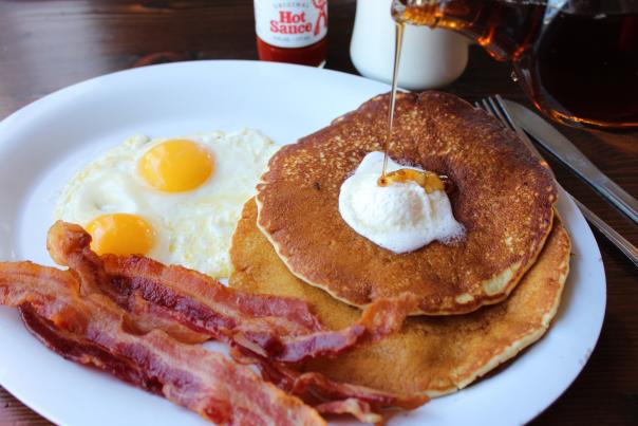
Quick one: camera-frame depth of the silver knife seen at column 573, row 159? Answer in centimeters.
49.5
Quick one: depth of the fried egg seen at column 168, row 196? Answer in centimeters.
46.5
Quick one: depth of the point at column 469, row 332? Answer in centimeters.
39.2
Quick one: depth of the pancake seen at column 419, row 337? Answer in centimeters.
38.9
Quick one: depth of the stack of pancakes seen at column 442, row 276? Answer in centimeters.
40.2
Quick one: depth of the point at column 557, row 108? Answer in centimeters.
41.0
